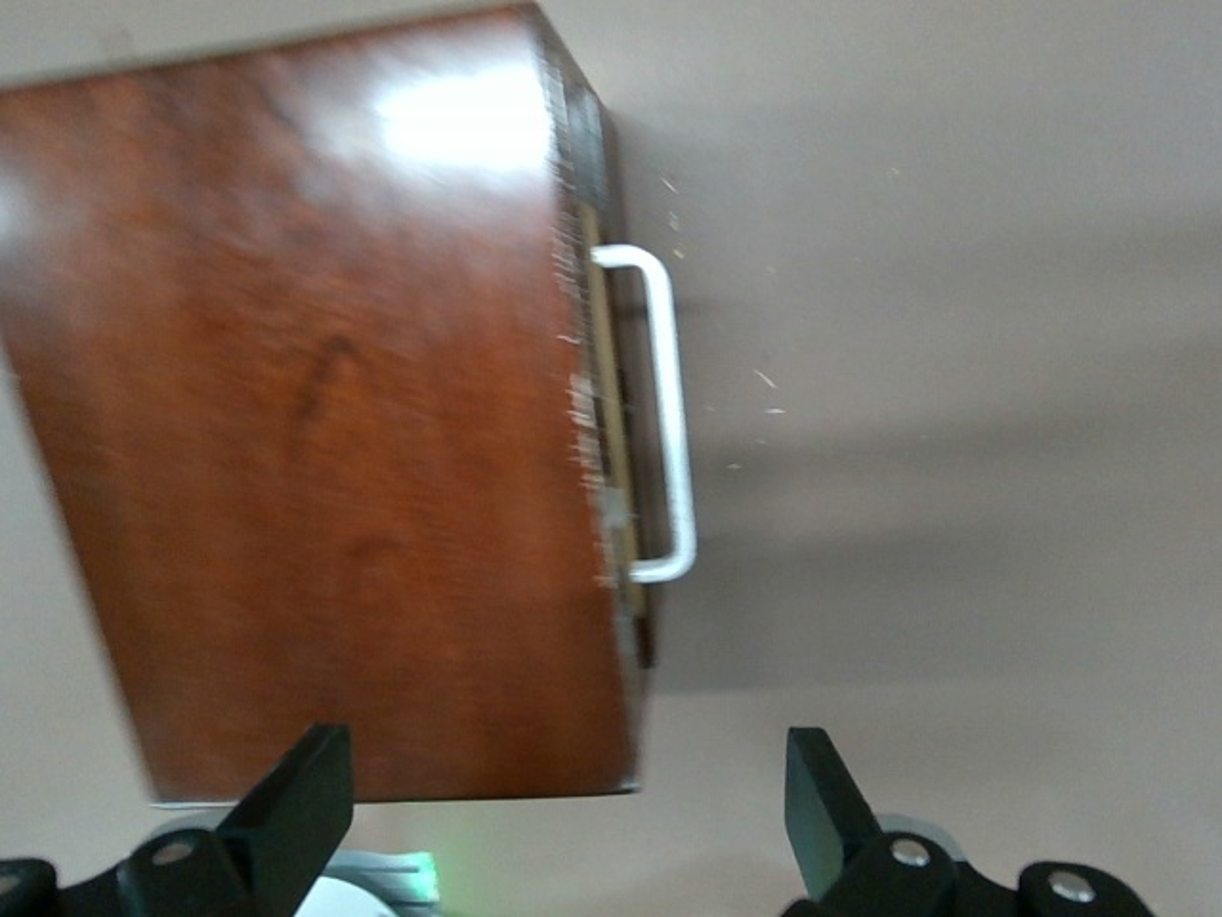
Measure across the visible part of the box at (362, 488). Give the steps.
True size ≈ 34.0 cm
Opposite edges: (293, 39), (411, 799)
Size in pixels = √((411 - 293)² + (799 - 39)²) = 769 px
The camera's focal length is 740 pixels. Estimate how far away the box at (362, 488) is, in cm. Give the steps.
Depth = focal length · true size / size in pixels = 740 · 34.0 / 769 = 32.7 cm
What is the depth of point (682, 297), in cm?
49.2
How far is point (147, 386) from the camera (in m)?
0.322
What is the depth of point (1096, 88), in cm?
43.5
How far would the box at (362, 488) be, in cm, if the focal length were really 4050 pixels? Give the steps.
Depth = focal length · true size / size in pixels = 4050 · 34.0 / 769 = 179.1 cm
